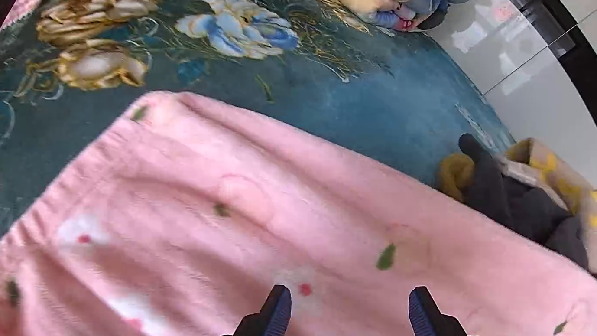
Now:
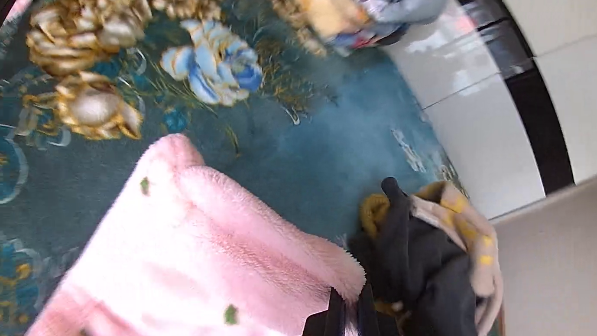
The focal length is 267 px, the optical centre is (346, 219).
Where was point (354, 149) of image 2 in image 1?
[419, 115]
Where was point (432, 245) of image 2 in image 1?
[535, 205]
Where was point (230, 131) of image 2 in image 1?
[259, 80]
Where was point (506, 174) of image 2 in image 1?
[574, 158]
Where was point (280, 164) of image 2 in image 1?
[328, 117]
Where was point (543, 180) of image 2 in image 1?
out of view
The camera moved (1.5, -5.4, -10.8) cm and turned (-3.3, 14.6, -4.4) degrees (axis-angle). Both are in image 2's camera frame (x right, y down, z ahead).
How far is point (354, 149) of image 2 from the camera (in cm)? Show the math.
In image 1: (419, 115)
Lens distortion: too large to triangulate
Depth ≈ 54.9 cm
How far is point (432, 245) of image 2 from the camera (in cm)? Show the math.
In image 1: (535, 205)
Lens distortion: too large to triangulate
Depth ≈ 39.6 cm
